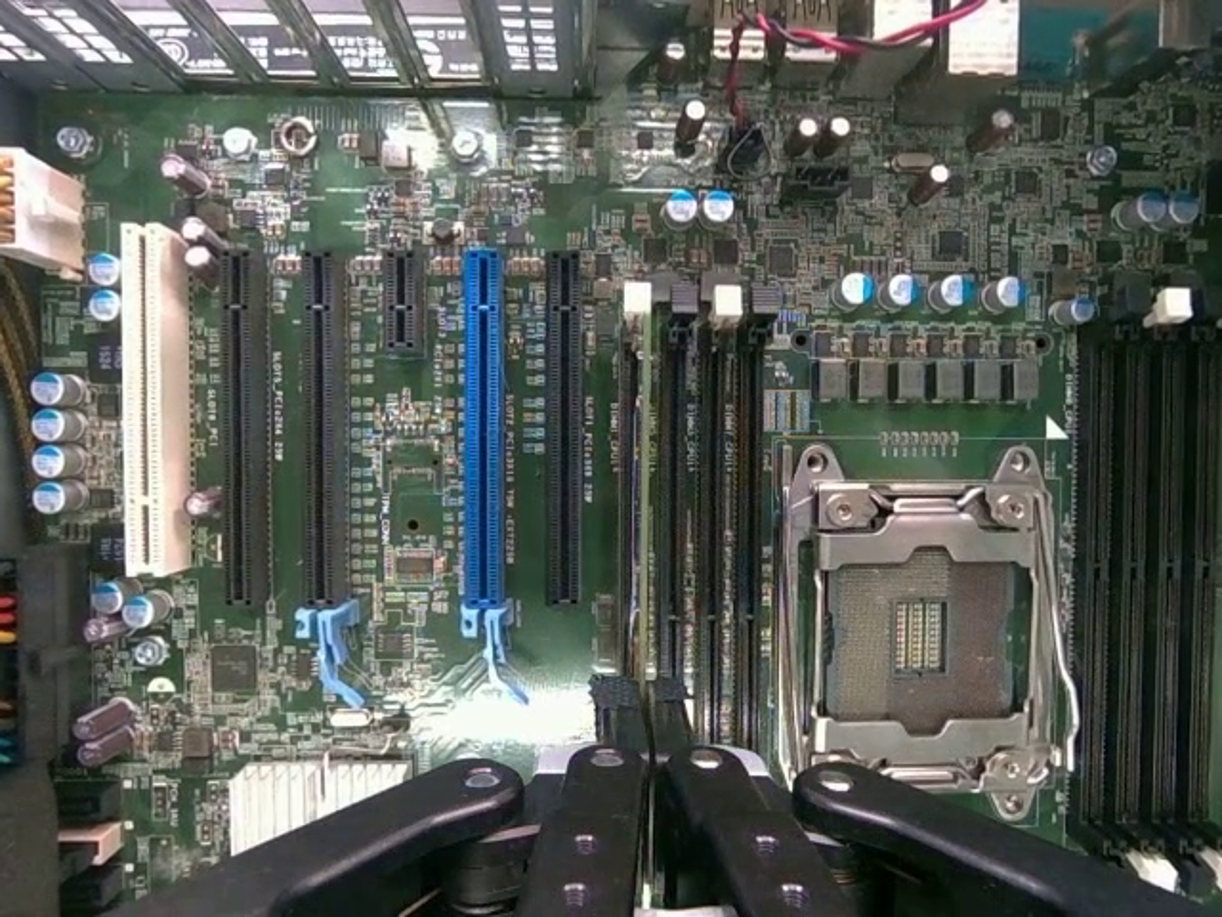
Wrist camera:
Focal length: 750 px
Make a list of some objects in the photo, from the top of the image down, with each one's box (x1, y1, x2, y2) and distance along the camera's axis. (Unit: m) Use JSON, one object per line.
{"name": "cylindrical capacitor", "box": [676, 99, 706, 145], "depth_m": 0.188}
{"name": "cylindrical capacitor", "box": [966, 109, 1016, 155], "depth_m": 0.189}
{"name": "cylindrical capacitor", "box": [160, 153, 212, 197], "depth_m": 0.184}
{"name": "cylindrical capacitor", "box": [907, 164, 951, 206], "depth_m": 0.188}
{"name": "cylindrical capacitor", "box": [1111, 191, 1169, 231], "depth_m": 0.196}
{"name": "white PCI slot", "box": [120, 224, 191, 577], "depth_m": 0.180}
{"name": "black PCI slot", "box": [220, 248, 271, 608], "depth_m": 0.190}
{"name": "black PCI slot", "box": [544, 250, 584, 606], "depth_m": 0.196}
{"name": "black PCI slot", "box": [382, 250, 428, 357], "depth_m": 0.189}
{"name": "black PCI slot", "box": [302, 252, 349, 606], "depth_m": 0.190}
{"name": "cylindrical capacitor", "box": [831, 271, 874, 313], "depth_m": 0.193}
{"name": "cylindrical capacitor", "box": [981, 277, 1023, 315], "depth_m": 0.194}
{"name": "cylindrical capacitor", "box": [1048, 294, 1096, 327], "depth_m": 0.196}
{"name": "cylindrical capacitor", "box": [31, 371, 88, 407], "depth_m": 0.185}
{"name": "cylindrical capacitor", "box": [31, 407, 88, 443], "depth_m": 0.185}
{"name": "cylindrical capacitor", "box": [31, 443, 88, 480], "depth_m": 0.186}
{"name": "cylindrical capacitor", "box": [31, 480, 90, 516], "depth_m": 0.186}
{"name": "cylindrical capacitor", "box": [122, 588, 174, 630], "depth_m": 0.188}
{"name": "cylindrical capacitor", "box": [73, 697, 137, 741], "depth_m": 0.192}
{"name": "cylindrical capacitor", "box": [76, 726, 136, 768], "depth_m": 0.192}

